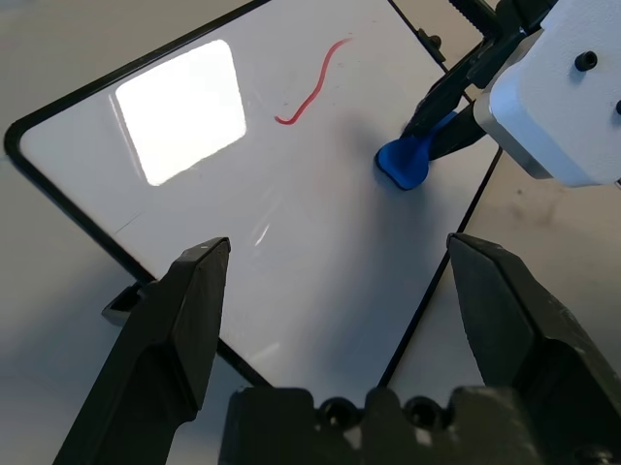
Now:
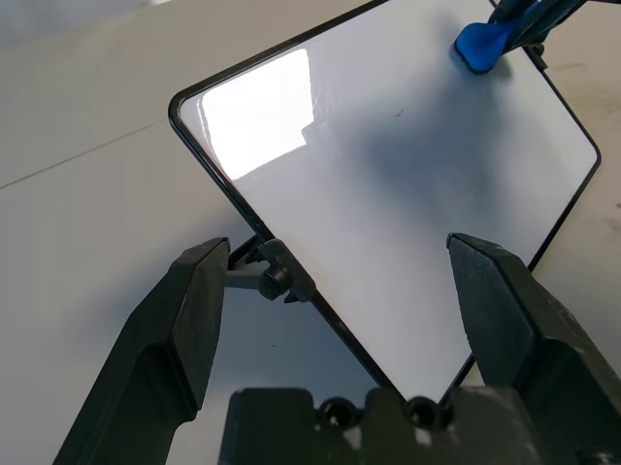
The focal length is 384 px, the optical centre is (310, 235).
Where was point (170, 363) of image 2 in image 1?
on the gripper
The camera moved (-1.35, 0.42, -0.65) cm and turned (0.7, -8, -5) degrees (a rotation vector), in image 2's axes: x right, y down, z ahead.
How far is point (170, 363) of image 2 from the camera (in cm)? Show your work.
Same point in image 1: it moves with the camera, so can't triangulate
Depth: about 5.3 cm
